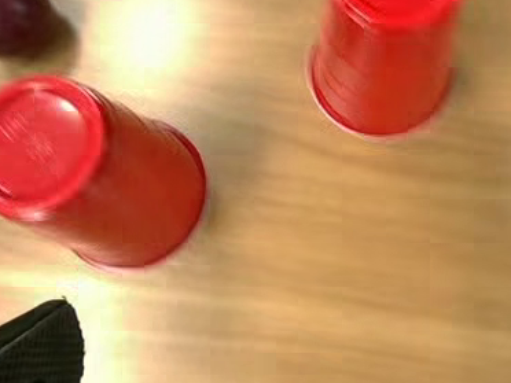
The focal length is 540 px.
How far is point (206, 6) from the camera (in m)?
0.370
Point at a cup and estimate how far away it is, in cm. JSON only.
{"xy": [59, 159], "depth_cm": 22.3}
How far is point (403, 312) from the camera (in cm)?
31.1
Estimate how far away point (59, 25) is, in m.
0.367
